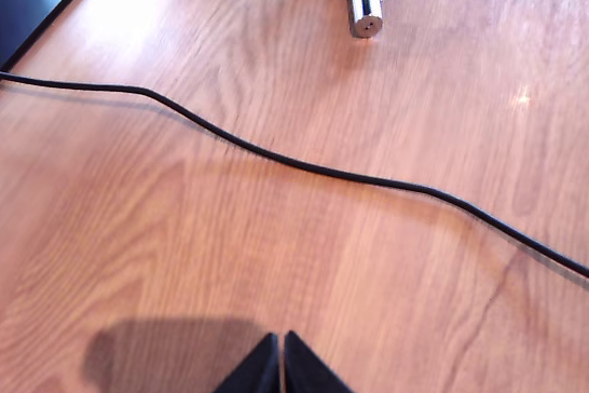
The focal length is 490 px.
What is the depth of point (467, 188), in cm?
25.6
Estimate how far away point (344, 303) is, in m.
0.237
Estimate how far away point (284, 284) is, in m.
0.244
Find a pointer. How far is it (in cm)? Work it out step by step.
Location: (365, 8)
Edge pixels: (348, 7), (382, 7)
Size in pixels = 382 - 348 = 34 px
Real size ≈ 2.0 cm
Distance = focal length × real size / size in pixels = 490 × 2.0 / 34 = 28.8 cm
